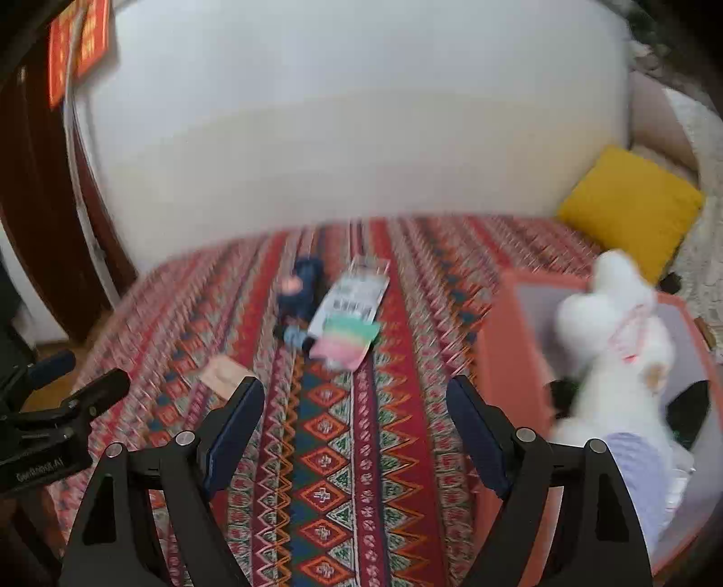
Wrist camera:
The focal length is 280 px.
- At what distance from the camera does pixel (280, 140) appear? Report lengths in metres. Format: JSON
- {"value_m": 0.533}
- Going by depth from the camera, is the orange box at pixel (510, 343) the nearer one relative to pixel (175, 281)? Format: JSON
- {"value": true}
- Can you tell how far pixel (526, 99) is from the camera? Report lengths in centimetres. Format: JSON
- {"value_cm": 44.2}
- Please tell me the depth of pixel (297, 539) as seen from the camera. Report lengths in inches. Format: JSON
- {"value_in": 7.5}
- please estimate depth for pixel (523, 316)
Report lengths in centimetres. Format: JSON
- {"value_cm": 21.5}
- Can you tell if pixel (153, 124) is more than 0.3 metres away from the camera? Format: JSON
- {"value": true}
